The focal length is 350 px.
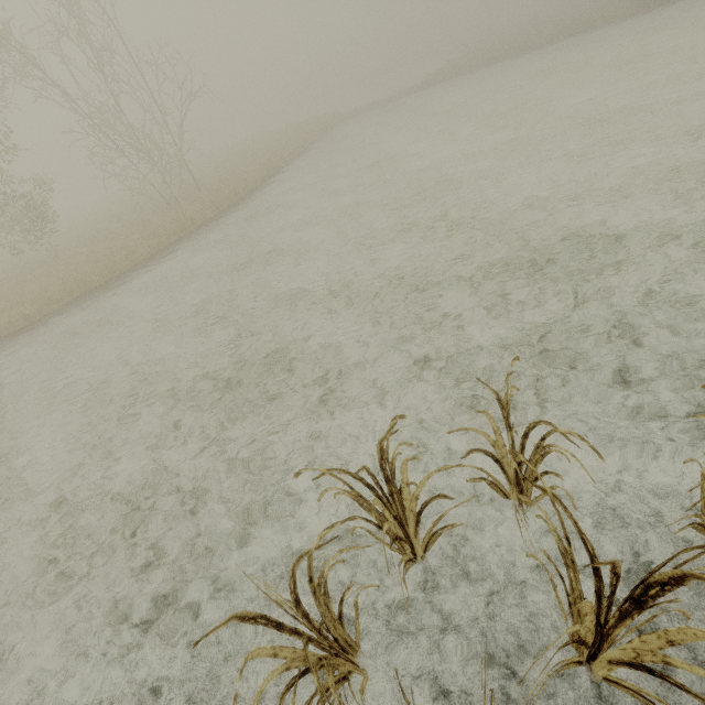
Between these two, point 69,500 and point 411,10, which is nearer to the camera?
point 69,500

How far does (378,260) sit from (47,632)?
719cm

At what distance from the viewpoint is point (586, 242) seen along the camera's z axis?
5.67 m

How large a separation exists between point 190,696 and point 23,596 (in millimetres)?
2667

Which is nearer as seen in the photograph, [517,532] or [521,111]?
[517,532]

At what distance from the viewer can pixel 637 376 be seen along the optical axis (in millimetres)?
3621

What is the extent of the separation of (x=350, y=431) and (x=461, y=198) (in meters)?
7.10

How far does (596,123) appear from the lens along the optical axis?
9.88 m

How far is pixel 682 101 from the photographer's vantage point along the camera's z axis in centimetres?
911

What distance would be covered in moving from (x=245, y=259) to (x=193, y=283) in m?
1.59

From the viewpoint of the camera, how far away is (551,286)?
16.8 ft

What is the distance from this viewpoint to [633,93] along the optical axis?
432 inches

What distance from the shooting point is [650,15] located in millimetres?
20109

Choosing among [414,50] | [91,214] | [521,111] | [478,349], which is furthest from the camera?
[414,50]

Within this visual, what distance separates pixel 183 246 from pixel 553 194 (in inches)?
479

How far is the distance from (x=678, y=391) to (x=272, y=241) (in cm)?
983

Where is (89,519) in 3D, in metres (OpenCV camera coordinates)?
(-3.34, 2.12, 4.48)

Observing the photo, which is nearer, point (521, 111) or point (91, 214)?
point (521, 111)

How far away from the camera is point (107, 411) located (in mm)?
6281

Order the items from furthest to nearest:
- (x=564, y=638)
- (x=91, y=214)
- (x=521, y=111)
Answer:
(x=91, y=214) > (x=521, y=111) > (x=564, y=638)

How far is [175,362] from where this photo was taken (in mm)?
6848

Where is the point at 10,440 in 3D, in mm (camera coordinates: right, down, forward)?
(-6394, 1637, 6590)

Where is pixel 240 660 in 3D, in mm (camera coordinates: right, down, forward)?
(-895, 2463, 2820)
